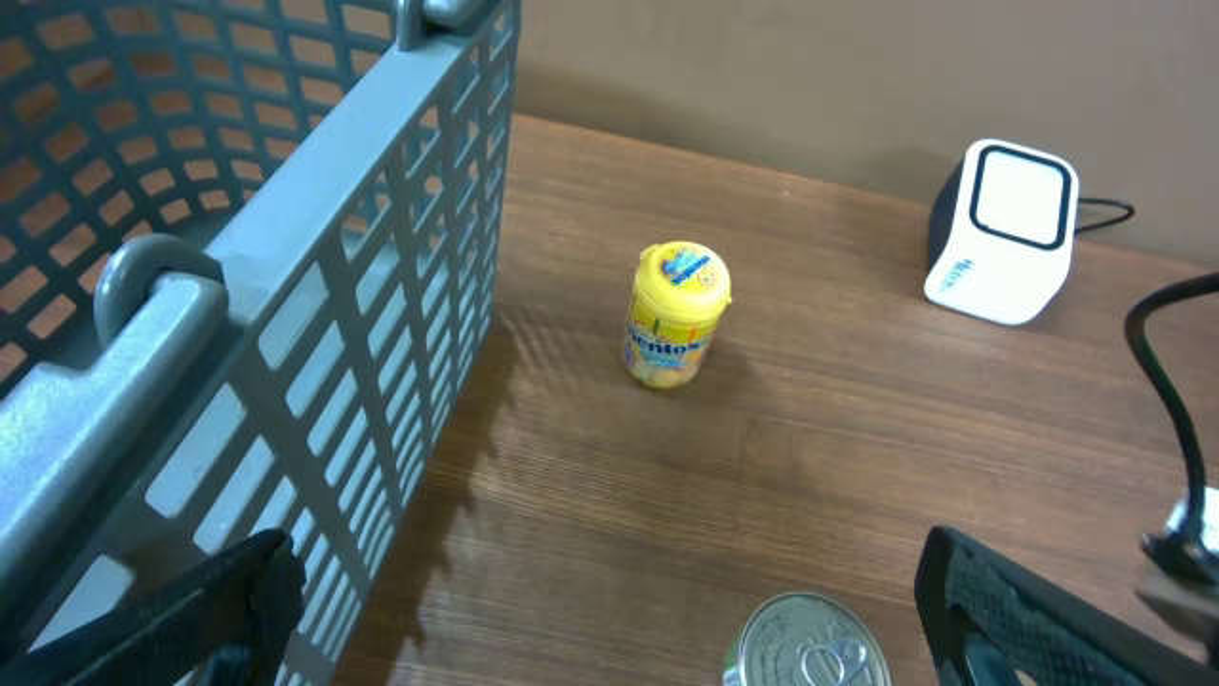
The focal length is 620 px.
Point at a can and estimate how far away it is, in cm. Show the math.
Position in the image: (806, 645)
Endpoints: (736, 639), (875, 639)
Size in the image = 875 - 736 = 139 px
Actual size ~ 7.0 cm
Depth = focal length * actual size / size in the image = 620 * 7.0 / 139 = 31.2 cm
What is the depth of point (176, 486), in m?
0.117
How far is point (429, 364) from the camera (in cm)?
26.9
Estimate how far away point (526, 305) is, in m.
0.455
